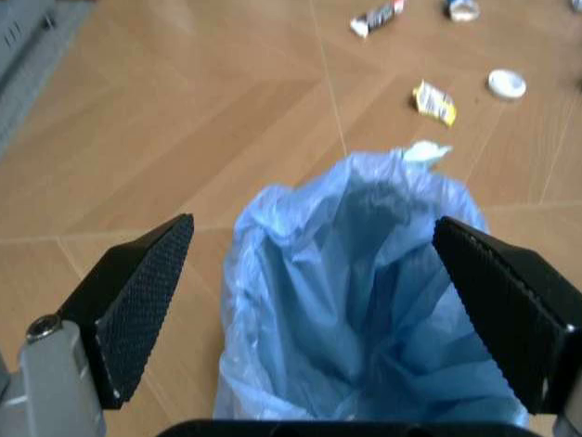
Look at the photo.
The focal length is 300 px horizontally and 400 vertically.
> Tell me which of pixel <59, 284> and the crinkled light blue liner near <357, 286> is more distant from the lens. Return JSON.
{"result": "pixel <59, 284>"}
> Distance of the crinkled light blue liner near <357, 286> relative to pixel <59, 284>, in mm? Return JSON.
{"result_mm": 514}
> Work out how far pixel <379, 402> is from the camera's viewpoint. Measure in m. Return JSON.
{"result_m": 0.407}
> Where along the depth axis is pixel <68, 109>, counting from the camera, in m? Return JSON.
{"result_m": 0.761}
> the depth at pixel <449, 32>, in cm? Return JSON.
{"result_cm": 102.2}
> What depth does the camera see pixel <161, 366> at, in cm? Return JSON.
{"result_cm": 46.1}
